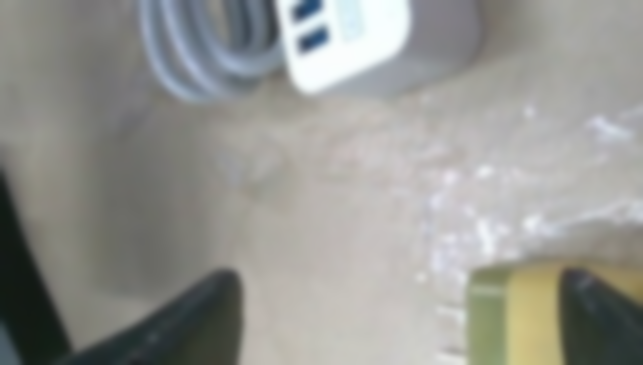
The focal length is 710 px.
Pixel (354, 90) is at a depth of 0.210 metres.
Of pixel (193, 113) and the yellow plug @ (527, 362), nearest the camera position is the yellow plug @ (527, 362).
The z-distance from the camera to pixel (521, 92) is 0.191 metres.
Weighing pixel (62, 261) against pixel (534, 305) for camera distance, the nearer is pixel (534, 305).
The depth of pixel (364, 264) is 0.238 metres.
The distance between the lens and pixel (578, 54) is 0.179 metres.
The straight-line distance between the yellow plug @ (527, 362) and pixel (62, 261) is 0.301 metres.
